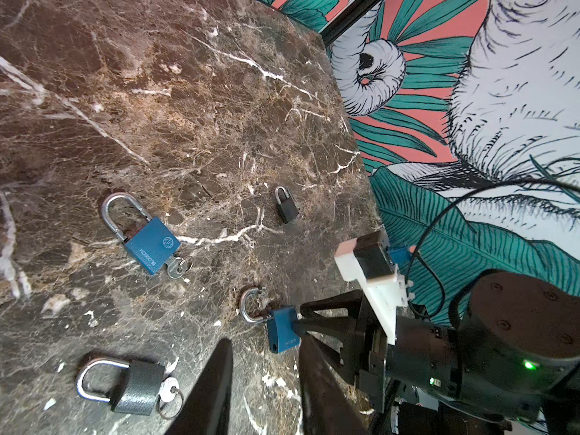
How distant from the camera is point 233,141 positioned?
0.321 m

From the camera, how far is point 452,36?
21.23 inches

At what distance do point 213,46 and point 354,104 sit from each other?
17.93 inches

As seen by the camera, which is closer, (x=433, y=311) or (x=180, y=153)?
(x=180, y=153)

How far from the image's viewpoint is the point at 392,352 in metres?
0.247

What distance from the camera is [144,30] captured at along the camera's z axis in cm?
25.5

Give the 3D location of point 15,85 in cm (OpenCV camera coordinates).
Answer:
(-21.4, -9.6, 16.3)

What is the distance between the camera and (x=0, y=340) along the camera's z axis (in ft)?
0.450

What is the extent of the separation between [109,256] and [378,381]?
0.254 metres

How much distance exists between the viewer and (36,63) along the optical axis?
17.6 centimetres

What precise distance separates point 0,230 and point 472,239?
75.3cm

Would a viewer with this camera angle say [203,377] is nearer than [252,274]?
Yes

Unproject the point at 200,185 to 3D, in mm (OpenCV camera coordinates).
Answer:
(-104, -35, 269)

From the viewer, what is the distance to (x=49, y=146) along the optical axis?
17.2cm

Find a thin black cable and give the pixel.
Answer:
(456, 202)

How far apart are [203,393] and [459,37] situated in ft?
2.333

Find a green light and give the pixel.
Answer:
(528, 364)

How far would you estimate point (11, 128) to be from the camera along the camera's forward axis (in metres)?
0.158

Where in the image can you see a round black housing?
(524, 316)

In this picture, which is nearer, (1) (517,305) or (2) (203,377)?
(2) (203,377)
